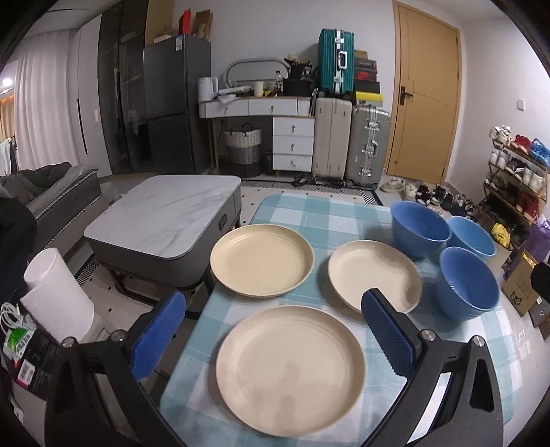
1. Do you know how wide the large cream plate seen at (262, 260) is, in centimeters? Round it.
19 centimeters
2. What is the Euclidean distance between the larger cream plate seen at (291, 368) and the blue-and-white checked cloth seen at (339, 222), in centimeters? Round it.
39 centimeters
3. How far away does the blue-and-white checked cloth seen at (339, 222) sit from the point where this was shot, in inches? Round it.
21 inches
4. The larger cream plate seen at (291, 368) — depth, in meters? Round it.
0.24 meters
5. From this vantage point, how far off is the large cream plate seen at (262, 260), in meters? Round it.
0.42 meters
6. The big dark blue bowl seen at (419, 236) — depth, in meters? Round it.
0.35 meters
